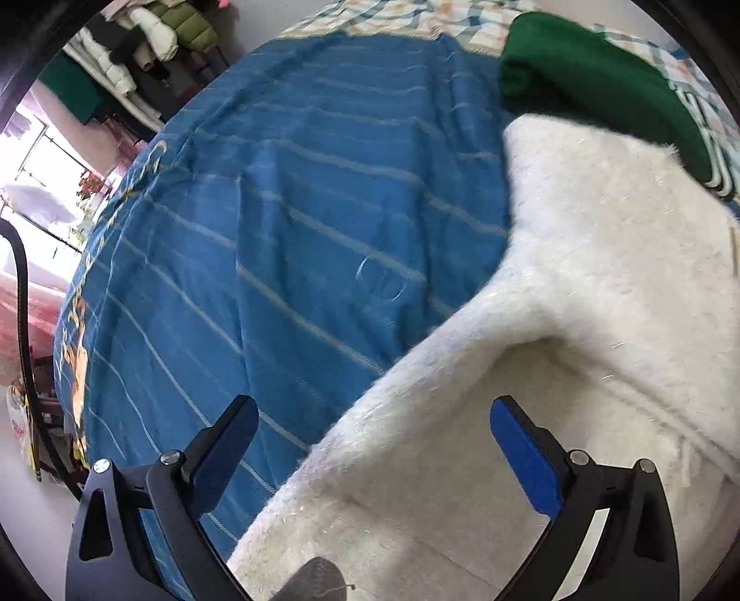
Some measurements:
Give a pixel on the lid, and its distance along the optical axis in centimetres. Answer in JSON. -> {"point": null, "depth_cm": null}
What depth would a depth sensor at the camera report for the point at [314, 316]? (Unit: centimetres) A rough figure will do. Answer in JSON. -> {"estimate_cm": 18}
Where in the image can you see a blue striped bedspread? Answer in JSON. -> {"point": [301, 208]}
